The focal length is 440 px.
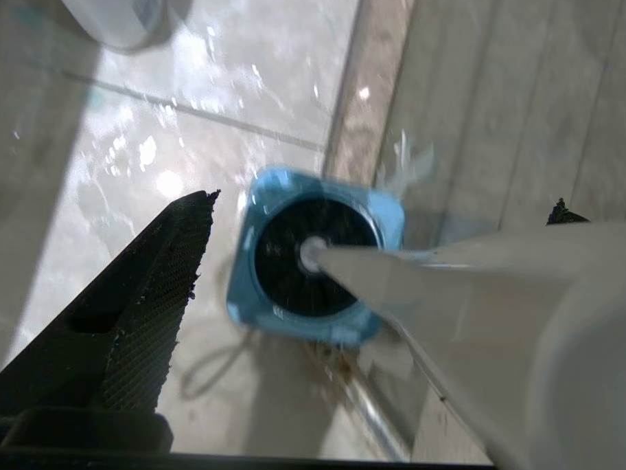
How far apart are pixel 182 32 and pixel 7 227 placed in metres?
0.23

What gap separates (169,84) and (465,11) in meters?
0.29

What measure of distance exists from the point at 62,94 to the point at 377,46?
0.930 feet

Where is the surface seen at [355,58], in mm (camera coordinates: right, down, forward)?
(37, -155, 389)

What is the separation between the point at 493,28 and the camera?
0.43m

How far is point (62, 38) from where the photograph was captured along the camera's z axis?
0.40m

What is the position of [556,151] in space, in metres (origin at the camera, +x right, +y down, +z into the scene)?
(0.260, -0.090, 0.461)

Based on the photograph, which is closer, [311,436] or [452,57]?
[452,57]

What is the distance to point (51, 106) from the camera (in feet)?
1.34

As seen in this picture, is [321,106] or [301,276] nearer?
[301,276]

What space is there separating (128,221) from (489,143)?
0.36 metres

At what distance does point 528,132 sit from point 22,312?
0.52 m

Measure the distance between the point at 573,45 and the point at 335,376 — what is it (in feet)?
1.39

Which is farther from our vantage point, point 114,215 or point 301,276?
point 114,215

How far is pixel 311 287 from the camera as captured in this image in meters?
0.27

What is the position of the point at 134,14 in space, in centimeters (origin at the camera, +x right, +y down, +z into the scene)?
(-14.5, -17.9, 36.9)

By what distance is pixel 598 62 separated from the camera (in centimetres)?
45.9

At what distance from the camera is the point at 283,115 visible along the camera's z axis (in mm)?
433

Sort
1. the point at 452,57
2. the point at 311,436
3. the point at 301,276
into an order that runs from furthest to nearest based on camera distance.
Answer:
the point at 311,436 → the point at 452,57 → the point at 301,276

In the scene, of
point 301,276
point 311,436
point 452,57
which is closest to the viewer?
point 301,276

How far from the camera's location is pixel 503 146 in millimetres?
450

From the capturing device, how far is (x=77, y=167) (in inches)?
16.36

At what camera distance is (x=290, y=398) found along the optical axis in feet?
1.54
